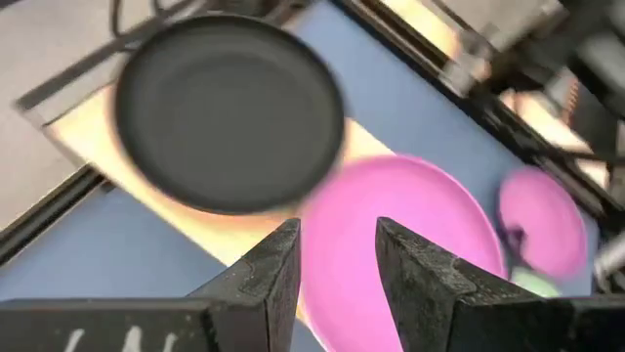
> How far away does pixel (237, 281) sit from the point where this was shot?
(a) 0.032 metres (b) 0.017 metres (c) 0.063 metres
c
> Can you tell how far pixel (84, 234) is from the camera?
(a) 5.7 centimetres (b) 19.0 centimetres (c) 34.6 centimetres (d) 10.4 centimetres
c
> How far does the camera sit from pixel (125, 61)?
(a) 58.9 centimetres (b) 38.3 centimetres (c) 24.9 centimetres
c
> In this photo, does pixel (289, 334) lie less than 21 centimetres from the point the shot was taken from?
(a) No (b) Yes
b
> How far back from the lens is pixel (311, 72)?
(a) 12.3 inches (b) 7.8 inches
a
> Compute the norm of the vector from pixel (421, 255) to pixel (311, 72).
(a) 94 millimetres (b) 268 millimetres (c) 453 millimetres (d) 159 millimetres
b
